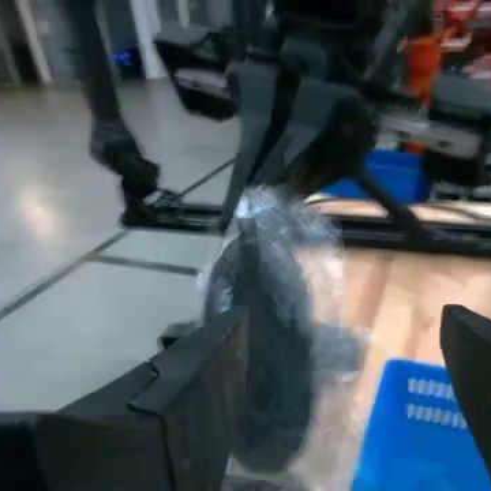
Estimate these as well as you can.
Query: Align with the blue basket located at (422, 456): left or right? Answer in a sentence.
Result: Relative to the end effector, the blue basket located at (422, 456) falls on the right.
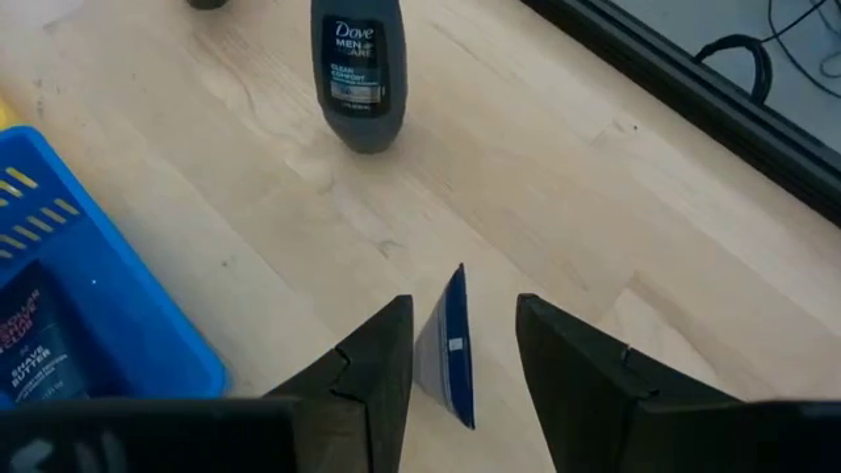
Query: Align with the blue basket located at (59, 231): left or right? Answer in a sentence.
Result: Relative to the end effector, the blue basket located at (59, 231) falls on the left.
